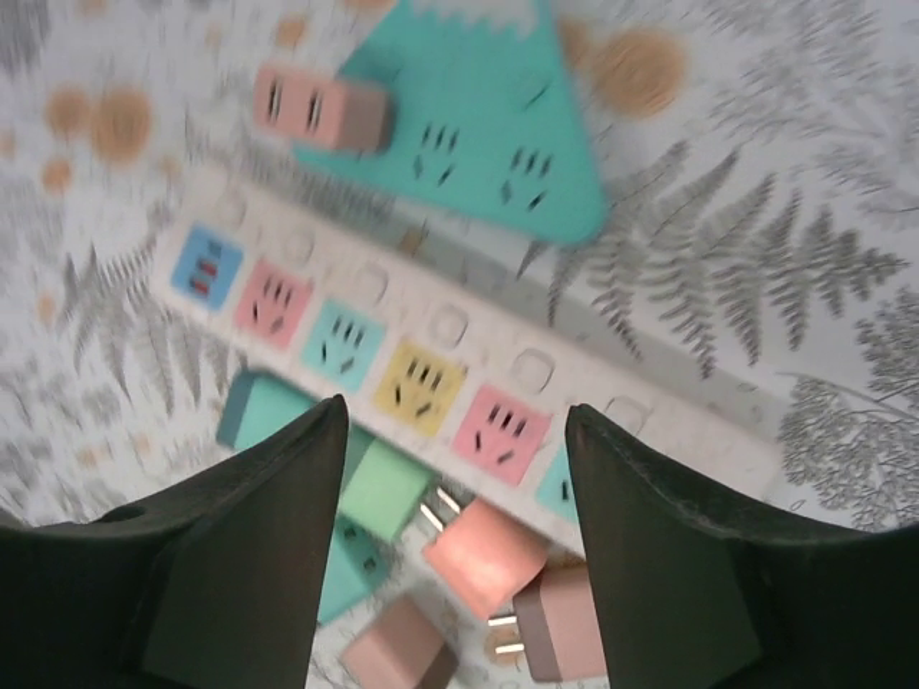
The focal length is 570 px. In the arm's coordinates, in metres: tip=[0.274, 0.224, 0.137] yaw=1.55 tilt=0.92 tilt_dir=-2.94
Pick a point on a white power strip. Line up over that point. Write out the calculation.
White power strip: pixel (470, 388)
Spot straight below the gripper: (522, 391)
Offset right in the picture: about -0.023 m
Offset up in the picture: about 0.001 m
Picture right, in the arm's axes = (cos(yaw), sin(yaw)) = (cos(1.55), sin(1.55)) = (0.021, 1.000)
Picture up, in the arm's axes = (-sin(yaw), cos(yaw)) = (-1.000, 0.021)
Move = offset right * picture right + offset up * picture up = -0.023 * (0.021, 1.000) + 0.001 * (-1.000, 0.021) = (-0.001, -0.023) m
Target = tip + move = (0.274, 0.224) + (-0.001, -0.023) = (0.273, 0.201) m
Length of the move = sqrt((-0.001)^2 + (-0.023)^2) = 0.023 m
Already lined up (within 0.02 m)? 0.023 >= 0.02, so no
